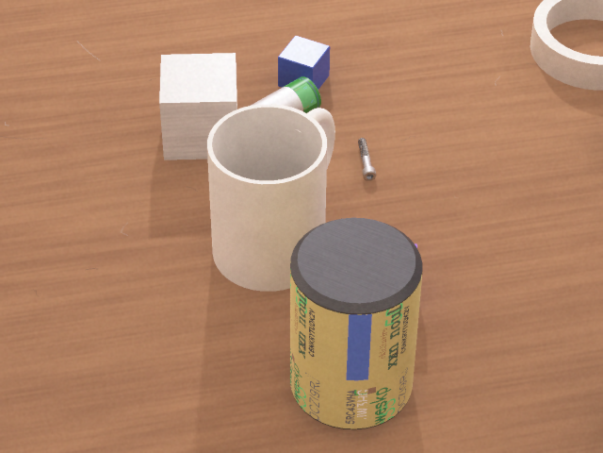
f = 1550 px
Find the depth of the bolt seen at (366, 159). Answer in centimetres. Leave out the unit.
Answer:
107.2
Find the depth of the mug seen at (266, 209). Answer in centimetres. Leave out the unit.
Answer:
94.3
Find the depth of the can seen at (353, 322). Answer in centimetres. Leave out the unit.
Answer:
84.5
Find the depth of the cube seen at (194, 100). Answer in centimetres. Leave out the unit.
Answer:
104.8
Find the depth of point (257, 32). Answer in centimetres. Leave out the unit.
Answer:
118.5
